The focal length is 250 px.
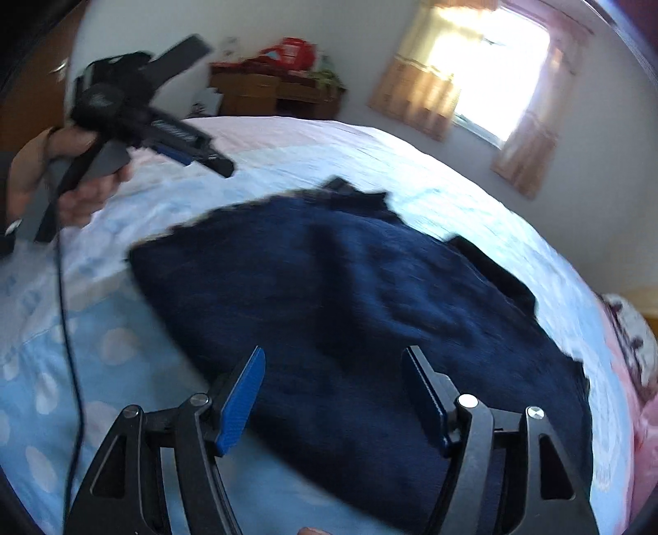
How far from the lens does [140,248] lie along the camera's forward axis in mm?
139

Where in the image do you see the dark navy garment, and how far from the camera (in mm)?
[350,312], 147 mm

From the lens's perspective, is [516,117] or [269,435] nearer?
[269,435]

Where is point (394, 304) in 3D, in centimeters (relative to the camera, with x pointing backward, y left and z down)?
(-16.0, -4.2, 1.4)

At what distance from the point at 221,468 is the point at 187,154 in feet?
0.670

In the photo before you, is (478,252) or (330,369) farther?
(478,252)

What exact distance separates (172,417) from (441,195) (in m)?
0.582

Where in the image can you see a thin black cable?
(66, 330)

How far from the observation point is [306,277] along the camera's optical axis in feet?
0.531

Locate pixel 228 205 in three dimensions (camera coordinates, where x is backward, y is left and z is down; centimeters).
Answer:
(-20.7, 9.1, -7.0)

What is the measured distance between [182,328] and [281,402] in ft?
0.210

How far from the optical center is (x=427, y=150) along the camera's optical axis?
1750 millimetres

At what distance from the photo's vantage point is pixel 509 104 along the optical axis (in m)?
1.203

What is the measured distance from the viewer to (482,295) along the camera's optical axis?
8.38 inches

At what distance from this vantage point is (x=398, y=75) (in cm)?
152.4

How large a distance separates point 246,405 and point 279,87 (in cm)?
202.8

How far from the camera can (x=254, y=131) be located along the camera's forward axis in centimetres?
42.5

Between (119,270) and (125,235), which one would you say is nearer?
(119,270)

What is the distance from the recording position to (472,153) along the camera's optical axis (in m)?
1.544
